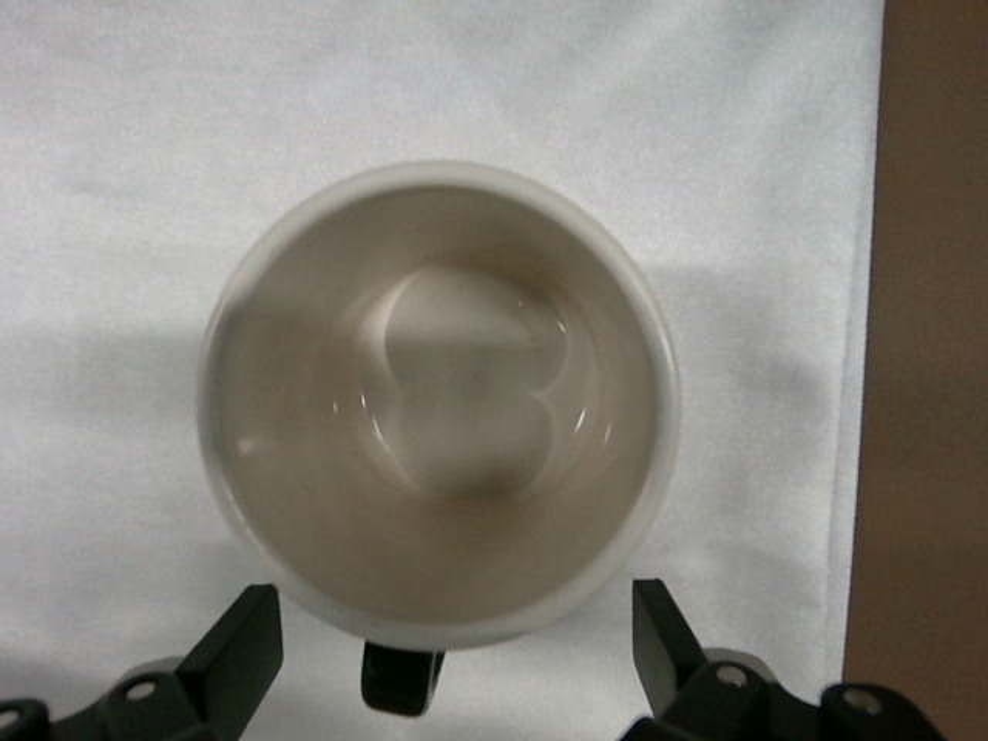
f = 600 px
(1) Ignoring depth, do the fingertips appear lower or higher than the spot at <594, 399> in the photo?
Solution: Lower.
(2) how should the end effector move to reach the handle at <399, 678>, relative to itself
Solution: 1.3 centimeters left / 1.2 centimeters down / 2.2 centimeters back.
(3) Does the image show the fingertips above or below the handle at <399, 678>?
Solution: Above.
